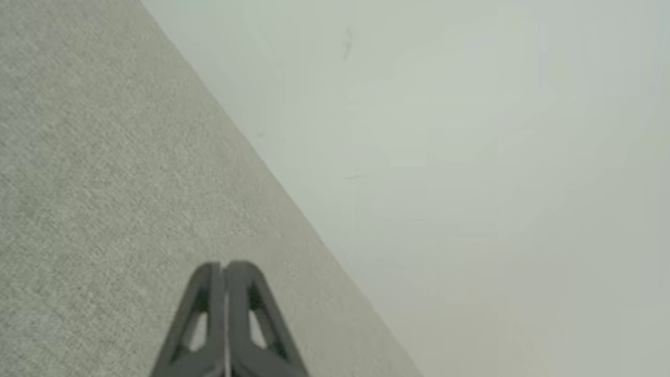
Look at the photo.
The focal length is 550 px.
<question>Is the spot at pixel (98,200) nearer than 100 mm to the camera or not? Yes or no?</question>
<answer>no</answer>
<question>From where this photo was taken, how far away is the spot at pixel (33,20) (mm)? Leave out the unit.</question>
<answer>221</answer>
<question>does the spot at pixel (134,144) sit closer to the lens than the spot at pixel (56,198) does
Yes or no?</question>
<answer>no</answer>
